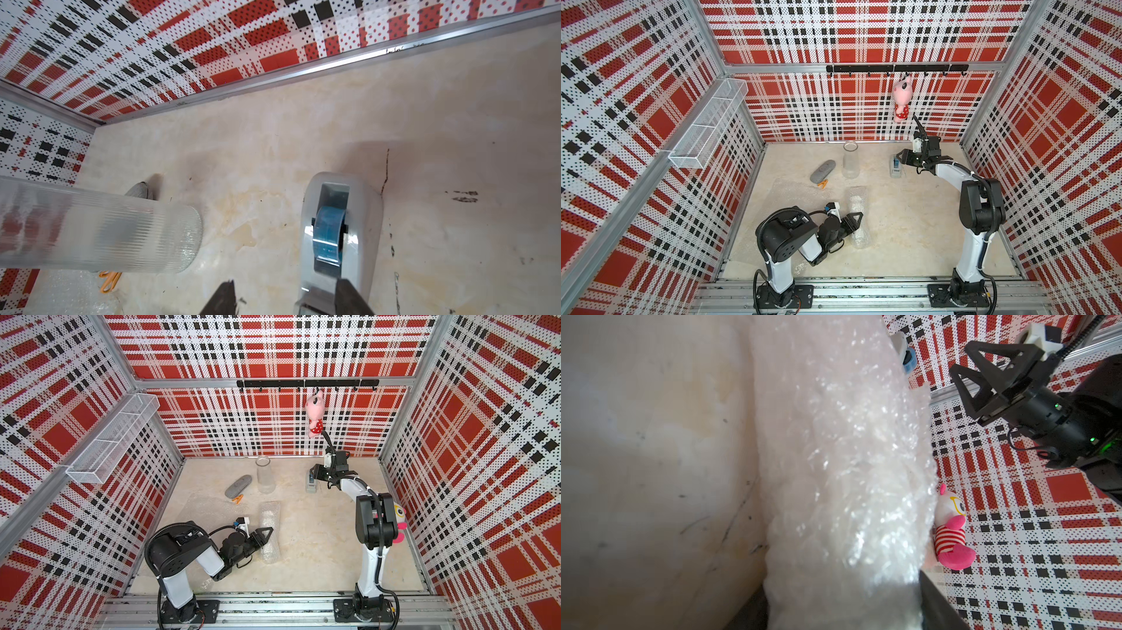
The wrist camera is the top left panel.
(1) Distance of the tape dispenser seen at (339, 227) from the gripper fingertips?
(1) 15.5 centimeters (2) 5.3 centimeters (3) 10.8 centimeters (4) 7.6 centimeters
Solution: 4
